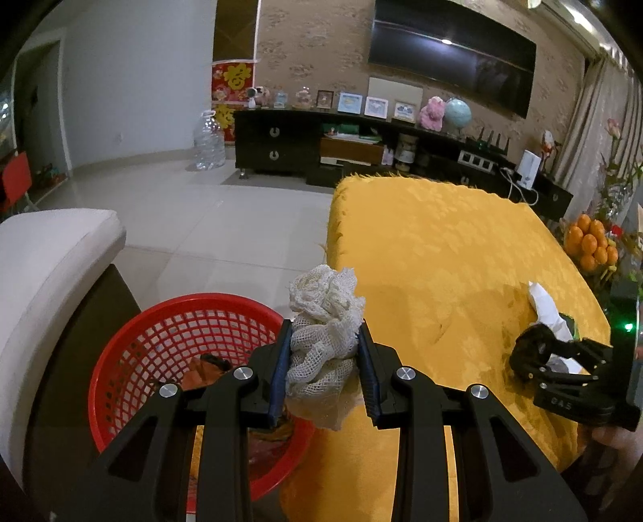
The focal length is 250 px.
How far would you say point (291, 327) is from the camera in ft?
0.340

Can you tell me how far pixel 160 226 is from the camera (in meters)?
1.008

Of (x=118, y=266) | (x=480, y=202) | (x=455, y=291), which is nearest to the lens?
(x=455, y=291)

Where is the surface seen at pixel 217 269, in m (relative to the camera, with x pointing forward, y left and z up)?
(0.832, 0.372, -0.007)

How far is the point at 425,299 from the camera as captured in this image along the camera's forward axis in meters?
0.267

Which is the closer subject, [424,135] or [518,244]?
[518,244]

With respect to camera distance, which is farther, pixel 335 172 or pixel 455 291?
pixel 335 172

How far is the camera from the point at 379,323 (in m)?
0.238

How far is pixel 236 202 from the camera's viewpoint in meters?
1.187

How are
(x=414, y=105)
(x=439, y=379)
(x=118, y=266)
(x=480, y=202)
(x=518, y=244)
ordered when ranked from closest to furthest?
(x=439, y=379)
(x=518, y=244)
(x=480, y=202)
(x=118, y=266)
(x=414, y=105)

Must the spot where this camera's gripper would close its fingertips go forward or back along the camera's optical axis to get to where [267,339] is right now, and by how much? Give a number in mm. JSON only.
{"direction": "forward", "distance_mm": 99}

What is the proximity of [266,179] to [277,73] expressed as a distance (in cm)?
80.2

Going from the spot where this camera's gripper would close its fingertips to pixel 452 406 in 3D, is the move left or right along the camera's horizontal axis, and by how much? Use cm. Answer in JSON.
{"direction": "right", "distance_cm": 4.0}

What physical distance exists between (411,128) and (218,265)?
1156 mm

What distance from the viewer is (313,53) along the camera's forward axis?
1.194m

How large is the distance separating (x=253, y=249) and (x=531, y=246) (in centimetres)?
89.6

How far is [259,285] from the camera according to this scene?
31.22 inches

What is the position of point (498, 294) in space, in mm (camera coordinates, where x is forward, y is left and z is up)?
(282, -246, -39)

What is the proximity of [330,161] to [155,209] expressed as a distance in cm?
103.4

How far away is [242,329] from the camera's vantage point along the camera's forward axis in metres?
0.243

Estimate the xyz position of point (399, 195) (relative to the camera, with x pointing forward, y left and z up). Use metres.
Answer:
(0.475, -0.157, 0.147)

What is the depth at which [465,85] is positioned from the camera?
1.105m

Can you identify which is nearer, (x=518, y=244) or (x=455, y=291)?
(x=455, y=291)

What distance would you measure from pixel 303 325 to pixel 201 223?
1.115 m

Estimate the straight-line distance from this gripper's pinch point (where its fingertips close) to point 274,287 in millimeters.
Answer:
679

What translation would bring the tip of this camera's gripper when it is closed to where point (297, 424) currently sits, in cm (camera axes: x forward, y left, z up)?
(1.0, 1.6, -6.9)

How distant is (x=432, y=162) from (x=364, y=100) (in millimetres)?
507
